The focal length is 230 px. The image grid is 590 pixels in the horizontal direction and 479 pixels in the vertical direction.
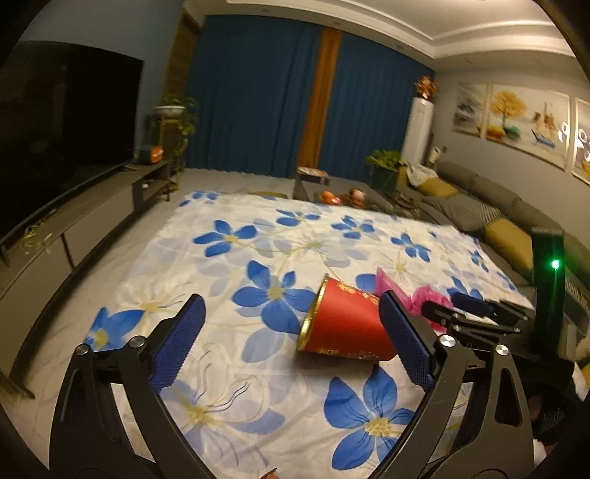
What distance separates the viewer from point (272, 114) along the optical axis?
274.7cm

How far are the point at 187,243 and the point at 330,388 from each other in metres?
0.257

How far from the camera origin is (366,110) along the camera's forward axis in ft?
9.189

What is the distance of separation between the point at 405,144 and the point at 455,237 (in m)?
3.004

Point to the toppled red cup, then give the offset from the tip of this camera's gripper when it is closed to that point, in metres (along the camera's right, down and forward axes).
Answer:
(343,324), offset (0.039, 0.033, 0.027)

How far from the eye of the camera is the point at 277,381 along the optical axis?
0.499 feet

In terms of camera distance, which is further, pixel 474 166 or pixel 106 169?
pixel 474 166

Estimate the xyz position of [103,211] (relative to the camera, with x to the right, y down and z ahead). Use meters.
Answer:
(-1.032, -0.127, 0.898)

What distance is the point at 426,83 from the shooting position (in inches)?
93.23

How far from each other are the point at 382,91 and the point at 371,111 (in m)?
0.382

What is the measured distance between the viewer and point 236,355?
0.167 metres

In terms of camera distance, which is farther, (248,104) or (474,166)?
(248,104)

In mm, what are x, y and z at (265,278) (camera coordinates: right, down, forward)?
(-32, 53, 265)

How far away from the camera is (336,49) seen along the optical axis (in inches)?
91.83

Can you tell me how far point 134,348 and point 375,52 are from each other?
381.4 cm

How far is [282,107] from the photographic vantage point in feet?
8.903

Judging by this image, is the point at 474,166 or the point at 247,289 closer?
the point at 247,289

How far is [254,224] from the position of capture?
381mm
